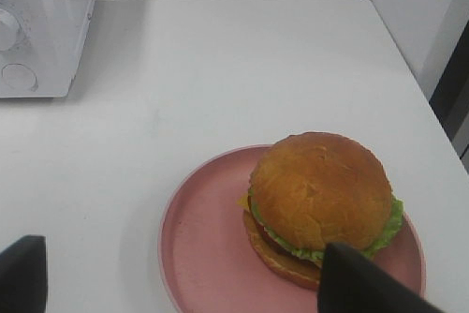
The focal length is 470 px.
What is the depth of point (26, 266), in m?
0.10
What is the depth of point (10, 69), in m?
0.50
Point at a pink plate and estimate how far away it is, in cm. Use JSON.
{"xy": [207, 269], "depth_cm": 38.3}
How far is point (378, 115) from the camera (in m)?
0.52
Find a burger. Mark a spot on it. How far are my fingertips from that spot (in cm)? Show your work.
Where the fingertips would meet: at (189, 271), depth ≈ 12.0 cm
Burger: at (320, 190), depth ≈ 32.3 cm
Forward = object depth − fingertip depth = 32.3 − 12.0 = 20.3 cm
Right of the fingertips ≈ 9.1 cm
Down from the fingertips ≈ -0.3 cm
Total distance = √(forward² + right² + down²) = √(20.3² + 9.1² + (-0.3)²) = 22.2 cm
